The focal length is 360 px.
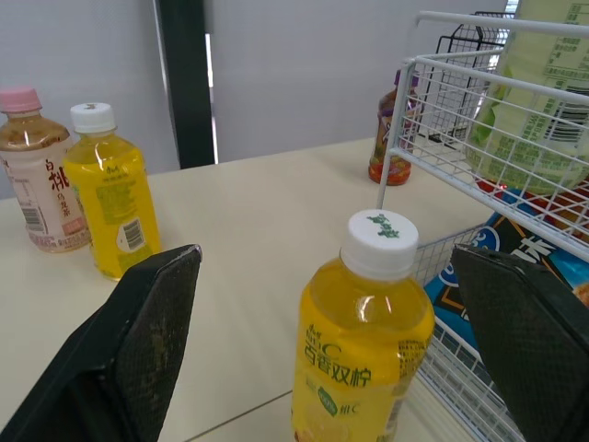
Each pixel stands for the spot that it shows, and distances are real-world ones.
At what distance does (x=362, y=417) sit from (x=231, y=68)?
2.143ft

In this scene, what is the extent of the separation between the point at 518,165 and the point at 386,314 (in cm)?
10.7

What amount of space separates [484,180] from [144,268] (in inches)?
7.33

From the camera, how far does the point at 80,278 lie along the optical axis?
340 mm

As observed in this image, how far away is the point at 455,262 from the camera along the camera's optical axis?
10.2cm

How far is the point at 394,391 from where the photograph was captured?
0.531 ft

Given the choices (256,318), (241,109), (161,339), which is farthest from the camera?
(241,109)

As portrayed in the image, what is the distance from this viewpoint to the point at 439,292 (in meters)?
0.272

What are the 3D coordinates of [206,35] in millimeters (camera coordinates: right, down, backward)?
(-153, -324, -623)

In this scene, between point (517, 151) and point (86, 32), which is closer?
point (517, 151)

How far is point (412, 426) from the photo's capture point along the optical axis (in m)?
0.239

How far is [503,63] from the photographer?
181 millimetres

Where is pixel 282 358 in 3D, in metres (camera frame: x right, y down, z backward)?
(-0.010, 0.103, -0.278)

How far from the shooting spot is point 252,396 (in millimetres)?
252

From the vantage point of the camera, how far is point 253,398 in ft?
0.825

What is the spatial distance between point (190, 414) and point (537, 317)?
0.767 feet

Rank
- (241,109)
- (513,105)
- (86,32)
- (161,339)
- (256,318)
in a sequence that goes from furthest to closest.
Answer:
(241,109), (86,32), (256,318), (513,105), (161,339)

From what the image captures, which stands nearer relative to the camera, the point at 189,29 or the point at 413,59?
the point at 413,59

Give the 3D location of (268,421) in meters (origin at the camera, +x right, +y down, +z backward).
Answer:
(-0.018, 0.130, -0.239)

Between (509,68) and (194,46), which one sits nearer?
(509,68)

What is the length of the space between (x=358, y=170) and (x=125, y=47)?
1.385 ft

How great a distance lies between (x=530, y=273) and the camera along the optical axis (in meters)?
0.074

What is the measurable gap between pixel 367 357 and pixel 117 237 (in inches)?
9.73
